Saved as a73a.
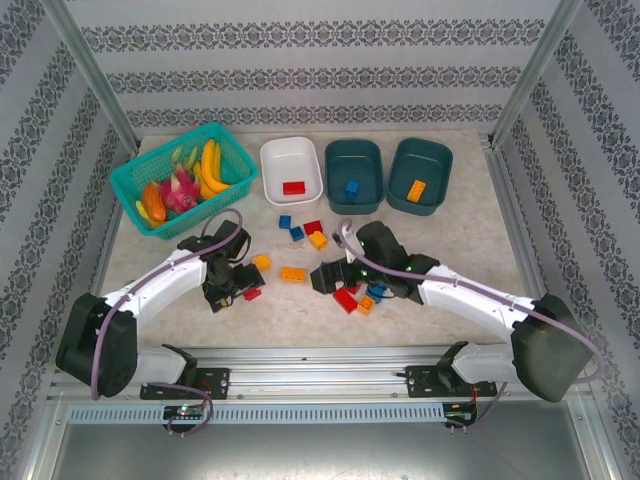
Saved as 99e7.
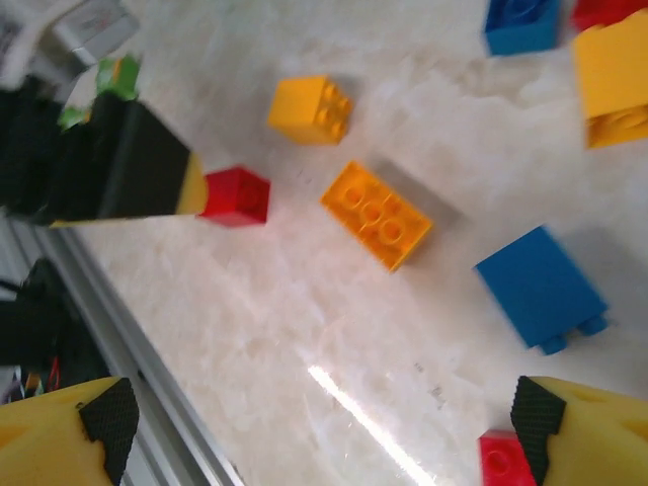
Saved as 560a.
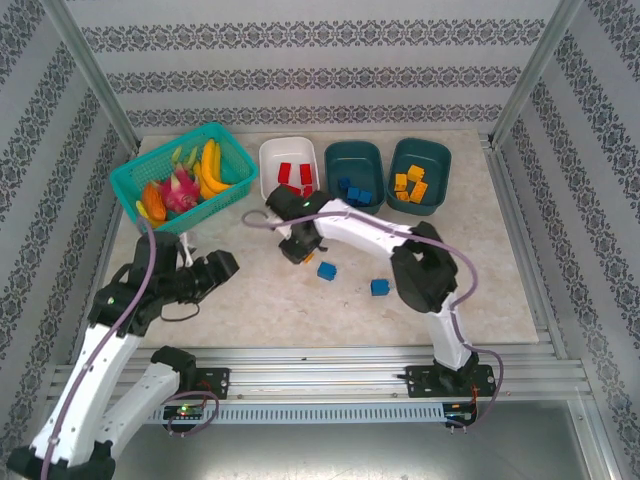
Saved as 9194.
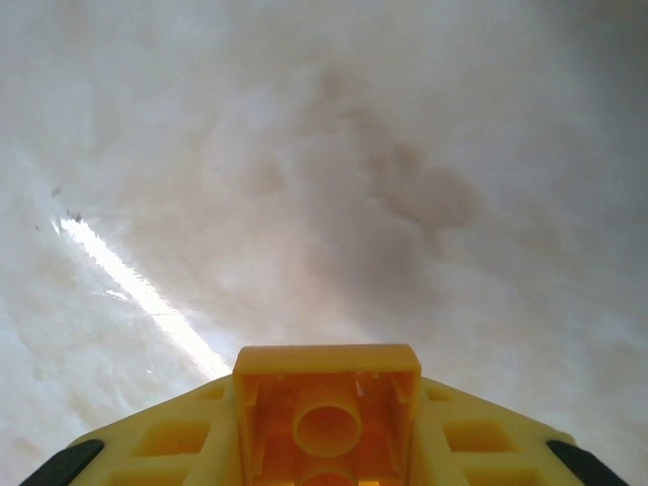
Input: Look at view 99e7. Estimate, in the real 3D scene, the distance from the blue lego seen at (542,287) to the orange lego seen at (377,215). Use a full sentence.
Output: The blue lego seen at (542,287) and the orange lego seen at (377,215) sit about 9.0cm from each other.
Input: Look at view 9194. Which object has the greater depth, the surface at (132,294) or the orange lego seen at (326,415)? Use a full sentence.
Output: Of the two, the surface at (132,294) and the orange lego seen at (326,415), the farther is the surface at (132,294).
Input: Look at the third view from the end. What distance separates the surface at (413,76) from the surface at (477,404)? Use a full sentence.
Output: The 3D distance between the surface at (413,76) and the surface at (477,404) comes to 18.7cm.
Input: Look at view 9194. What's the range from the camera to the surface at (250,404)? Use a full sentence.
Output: In camera coordinates, the surface at (250,404) has a depth of 7.2cm.
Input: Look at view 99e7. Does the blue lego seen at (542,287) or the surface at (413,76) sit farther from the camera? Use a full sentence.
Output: Looking at the blue lego seen at (542,287) and the surface at (413,76), the one further back is the surface at (413,76).
